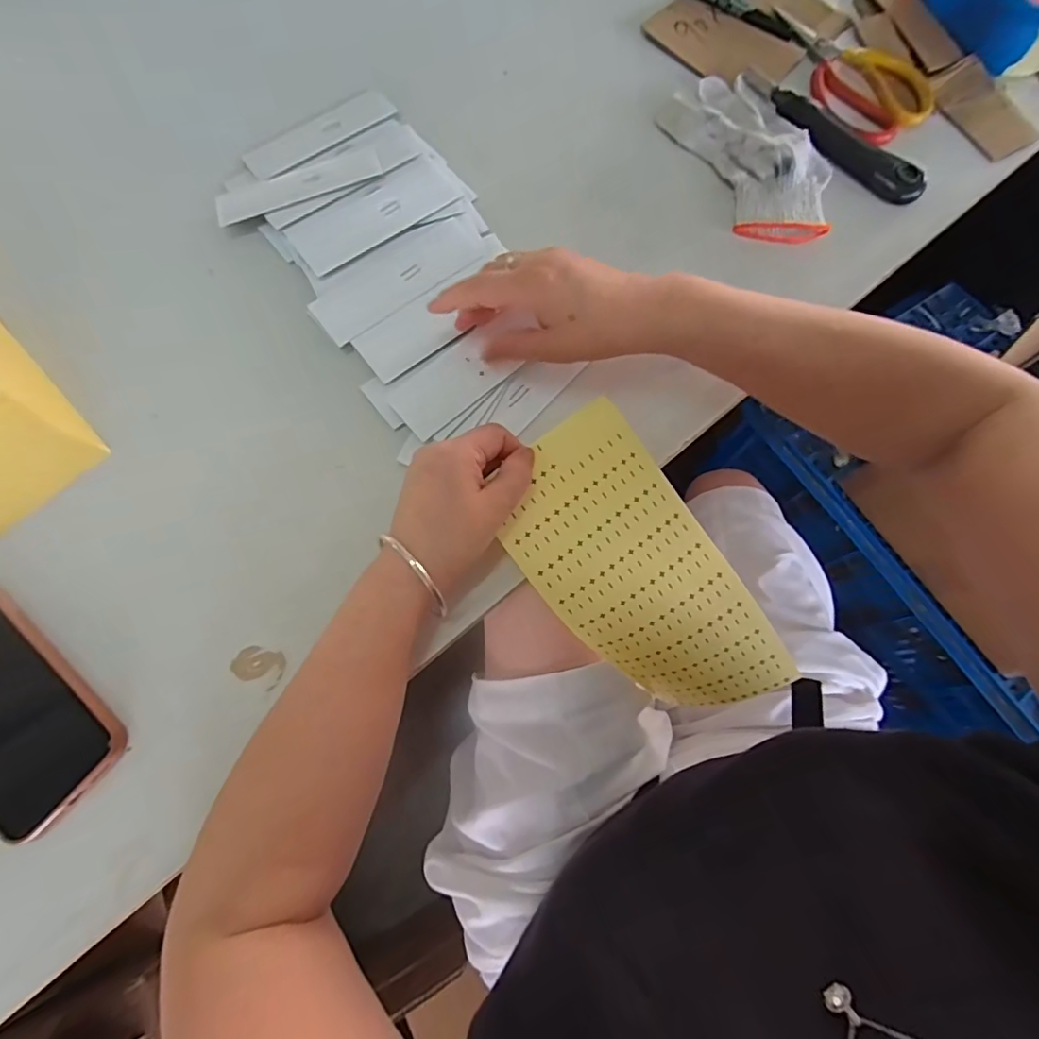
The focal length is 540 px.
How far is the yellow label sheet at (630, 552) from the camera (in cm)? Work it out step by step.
Endpoints: (539, 439), (731, 703)
True size: about 22.3 cm
Size in the image = sqrt((731 - 539)^2 + (703 - 439)^2) = 326 px
Distance from the camera = focal length * true size / size in the image = 540 * 22.3 / 326 = 36.9 cm
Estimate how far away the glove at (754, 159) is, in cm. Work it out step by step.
Endpoints: (698, 81), (812, 241)
True size: about 16.6 cm
Size in the image = sqrt((812 - 698)^2 + (241 - 81)^2) = 196 px
Distance from the camera = focal length * true size / size in the image = 540 * 16.6 / 196 = 45.7 cm
